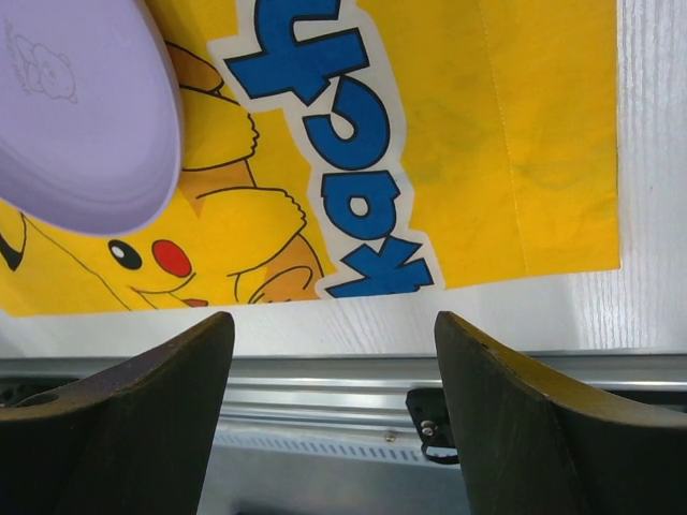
Measured from the camera, the spot at x=536, y=306 is 25 cm away.
In this image, the depth of the spot at x=209, y=65 is roughly 21 cm.
The spot at x=250, y=303 sits 32 cm from the camera.
In camera coordinates, the spot at x=57, y=171 has a depth of 28 cm.
Measured from the camera, the spot at x=636, y=254 is 21 cm away.
Seen from the camera, the spot at x=456, y=157 lies at a depth of 20 cm.
The depth of the spot at x=394, y=187 is 22 cm.
